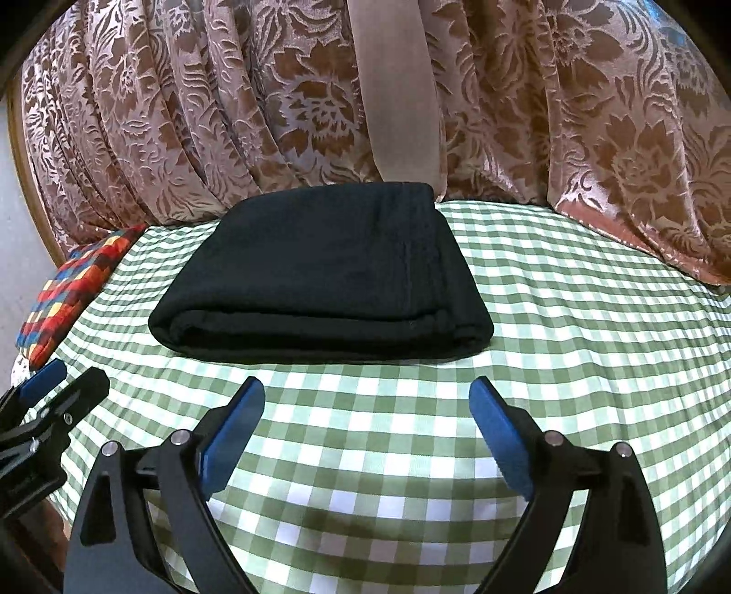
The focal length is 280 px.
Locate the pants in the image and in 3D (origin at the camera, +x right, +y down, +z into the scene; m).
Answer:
[319,279], at (-0.034, -0.020, 0.208)

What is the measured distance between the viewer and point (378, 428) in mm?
174

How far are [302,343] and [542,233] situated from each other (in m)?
0.330

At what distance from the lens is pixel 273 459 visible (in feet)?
0.531

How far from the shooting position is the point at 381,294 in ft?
0.630

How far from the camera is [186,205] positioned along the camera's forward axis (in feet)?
1.505

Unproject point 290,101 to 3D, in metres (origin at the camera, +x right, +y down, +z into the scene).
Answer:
(-0.103, -0.282, 0.301)

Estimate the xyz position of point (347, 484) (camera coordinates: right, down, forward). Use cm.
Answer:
(-1.1, 10.9, 14.7)

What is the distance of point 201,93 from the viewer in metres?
0.280

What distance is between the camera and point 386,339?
0.188 meters

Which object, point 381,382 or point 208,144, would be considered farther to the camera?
point 208,144

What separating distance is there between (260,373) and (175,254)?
0.370 meters

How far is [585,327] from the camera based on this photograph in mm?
210

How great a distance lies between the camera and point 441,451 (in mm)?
157

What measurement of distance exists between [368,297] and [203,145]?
0.415 metres

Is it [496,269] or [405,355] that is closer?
[405,355]

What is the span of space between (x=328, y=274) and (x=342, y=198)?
4.85 inches

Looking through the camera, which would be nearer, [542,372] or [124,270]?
[542,372]

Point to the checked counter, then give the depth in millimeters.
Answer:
(571, 320), 218 millimeters
